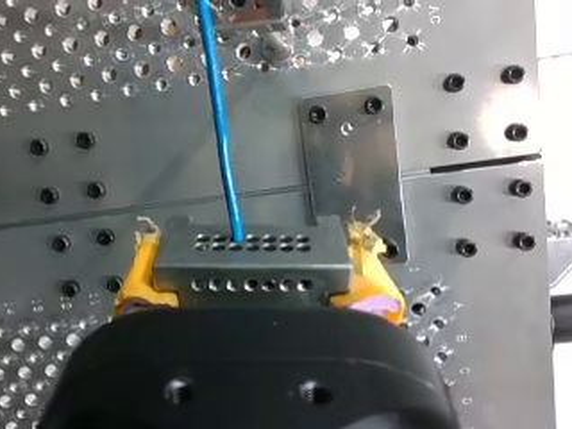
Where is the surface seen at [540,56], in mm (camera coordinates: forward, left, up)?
(309, -141, 88)

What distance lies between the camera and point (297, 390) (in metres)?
0.07

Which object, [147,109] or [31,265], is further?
[31,265]

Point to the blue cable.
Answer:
(220, 117)

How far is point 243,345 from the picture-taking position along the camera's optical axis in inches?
3.11

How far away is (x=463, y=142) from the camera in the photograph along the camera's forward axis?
303 millimetres

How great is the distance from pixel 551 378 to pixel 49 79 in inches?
13.63

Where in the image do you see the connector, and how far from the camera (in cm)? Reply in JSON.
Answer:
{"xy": [249, 263], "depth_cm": 11.7}

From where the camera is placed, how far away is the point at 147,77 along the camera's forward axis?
31.0 cm

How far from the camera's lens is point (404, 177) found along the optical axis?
0.31 meters

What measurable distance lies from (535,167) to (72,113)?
267 millimetres

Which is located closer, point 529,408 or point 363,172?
point 363,172

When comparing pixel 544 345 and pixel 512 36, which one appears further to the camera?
pixel 544 345

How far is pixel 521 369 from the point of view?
1.070ft

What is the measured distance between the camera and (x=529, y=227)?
31.0cm

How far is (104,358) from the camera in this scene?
7.6 centimetres

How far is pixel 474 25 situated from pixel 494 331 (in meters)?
0.17

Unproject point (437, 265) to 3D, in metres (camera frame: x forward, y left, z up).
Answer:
(0.318, -0.087, -0.030)

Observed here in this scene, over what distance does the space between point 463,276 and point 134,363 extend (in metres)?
0.27
